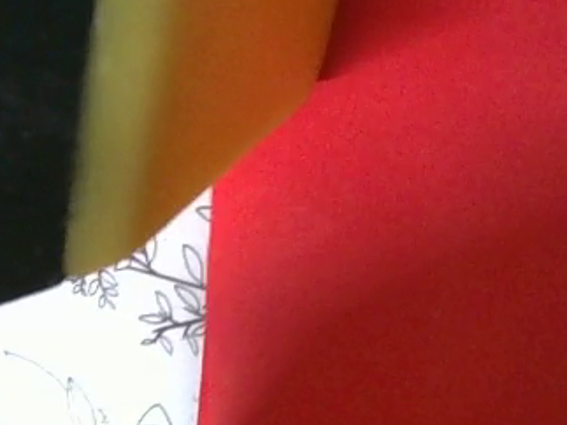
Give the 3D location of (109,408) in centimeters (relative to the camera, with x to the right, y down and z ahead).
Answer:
(-2.7, 3.0, 10.2)

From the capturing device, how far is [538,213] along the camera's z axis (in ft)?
0.210

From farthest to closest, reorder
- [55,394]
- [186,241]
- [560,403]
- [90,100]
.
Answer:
1. [55,394]
2. [186,241]
3. [560,403]
4. [90,100]

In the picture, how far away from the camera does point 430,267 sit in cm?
7.1

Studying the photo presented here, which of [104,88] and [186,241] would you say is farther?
[186,241]

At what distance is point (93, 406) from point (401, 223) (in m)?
0.060

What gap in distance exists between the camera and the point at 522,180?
0.212ft

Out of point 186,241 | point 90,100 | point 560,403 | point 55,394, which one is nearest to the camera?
point 90,100

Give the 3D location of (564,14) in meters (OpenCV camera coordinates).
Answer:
(0.023, -0.016, 0.061)

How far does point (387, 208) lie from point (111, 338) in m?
0.049

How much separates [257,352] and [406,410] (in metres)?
0.019

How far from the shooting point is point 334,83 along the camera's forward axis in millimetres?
73

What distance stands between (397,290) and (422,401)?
0.48 inches

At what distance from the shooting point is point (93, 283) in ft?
0.327

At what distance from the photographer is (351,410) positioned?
7.9 centimetres

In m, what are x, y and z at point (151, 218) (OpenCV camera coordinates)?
(-0.009, 0.000, 0.047)

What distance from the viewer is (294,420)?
0.271ft

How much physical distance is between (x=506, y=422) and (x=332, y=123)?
0.114 ft

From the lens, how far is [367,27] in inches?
2.77

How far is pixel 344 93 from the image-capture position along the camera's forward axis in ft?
0.238

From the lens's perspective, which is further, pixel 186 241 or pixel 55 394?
pixel 55 394
